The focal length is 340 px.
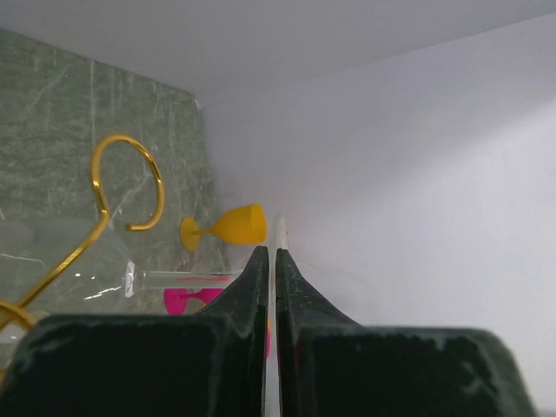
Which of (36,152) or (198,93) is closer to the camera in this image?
(36,152)

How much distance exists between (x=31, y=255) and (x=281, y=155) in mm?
582

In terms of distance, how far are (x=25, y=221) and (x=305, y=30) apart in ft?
1.649

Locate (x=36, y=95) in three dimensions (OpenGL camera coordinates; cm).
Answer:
(-32.0, 15.3, -44.7)

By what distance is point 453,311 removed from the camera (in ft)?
2.698

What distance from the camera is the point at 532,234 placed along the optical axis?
751 mm

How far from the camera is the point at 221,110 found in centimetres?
88.8

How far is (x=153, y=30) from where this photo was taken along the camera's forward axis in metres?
0.495

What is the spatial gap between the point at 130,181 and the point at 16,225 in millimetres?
215

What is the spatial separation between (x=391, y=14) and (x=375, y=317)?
2.233ft

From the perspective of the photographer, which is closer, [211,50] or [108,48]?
[108,48]

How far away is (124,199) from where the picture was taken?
22.55 inches

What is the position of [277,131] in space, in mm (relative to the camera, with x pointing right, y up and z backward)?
(1, 199, -856)

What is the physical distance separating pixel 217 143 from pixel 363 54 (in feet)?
1.375

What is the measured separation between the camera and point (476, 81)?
28.51 inches

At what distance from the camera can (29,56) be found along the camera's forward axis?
0.447 m

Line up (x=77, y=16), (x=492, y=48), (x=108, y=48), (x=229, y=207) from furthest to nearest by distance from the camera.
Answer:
(x=229, y=207) > (x=492, y=48) > (x=108, y=48) > (x=77, y=16)

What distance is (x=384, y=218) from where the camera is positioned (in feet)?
2.702

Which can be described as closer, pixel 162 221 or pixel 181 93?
pixel 162 221

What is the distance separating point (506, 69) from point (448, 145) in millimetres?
187

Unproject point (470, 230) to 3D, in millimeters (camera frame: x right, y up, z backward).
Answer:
(446, -46, -780)

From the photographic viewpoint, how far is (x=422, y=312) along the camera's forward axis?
0.841 metres

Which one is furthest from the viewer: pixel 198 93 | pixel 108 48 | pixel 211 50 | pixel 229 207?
pixel 229 207
